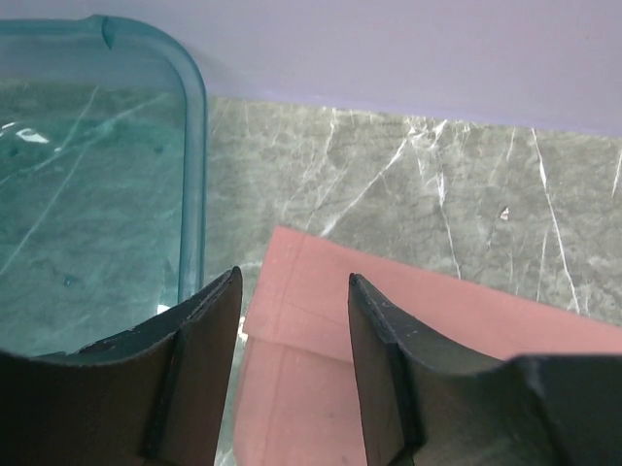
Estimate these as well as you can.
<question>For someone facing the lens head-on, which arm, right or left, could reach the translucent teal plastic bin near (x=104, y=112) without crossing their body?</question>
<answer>Right</answer>
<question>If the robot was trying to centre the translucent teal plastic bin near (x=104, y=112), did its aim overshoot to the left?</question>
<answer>No</answer>
